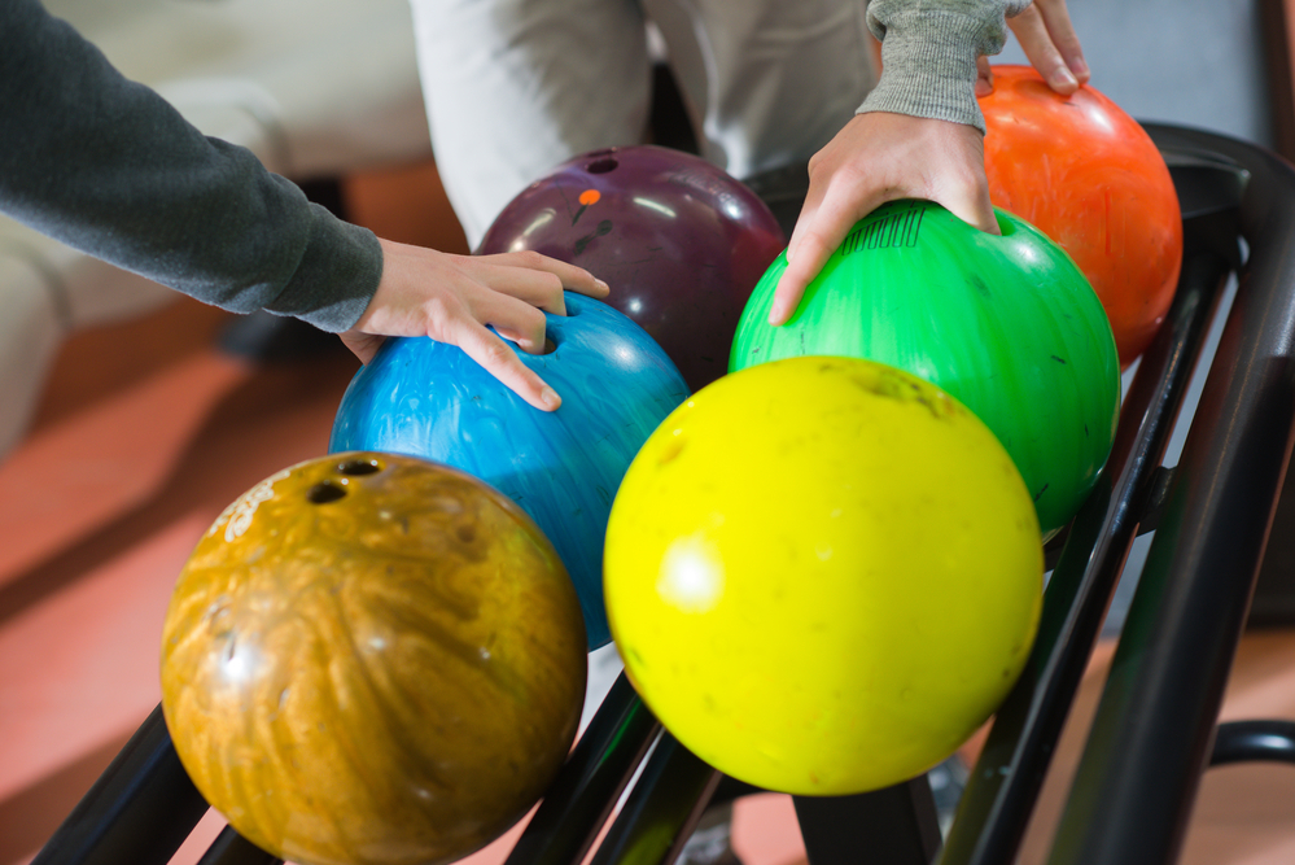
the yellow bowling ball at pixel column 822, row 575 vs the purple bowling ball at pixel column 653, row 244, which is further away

the purple bowling ball

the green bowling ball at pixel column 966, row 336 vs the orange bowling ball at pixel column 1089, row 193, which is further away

the orange bowling ball

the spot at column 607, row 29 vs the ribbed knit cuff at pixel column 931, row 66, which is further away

the spot at column 607, row 29

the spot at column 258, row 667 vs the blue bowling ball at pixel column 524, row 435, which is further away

the blue bowling ball at pixel column 524, row 435

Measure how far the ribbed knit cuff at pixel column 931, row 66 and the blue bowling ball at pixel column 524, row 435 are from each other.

35.6 centimetres

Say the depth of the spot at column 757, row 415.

82.4 centimetres

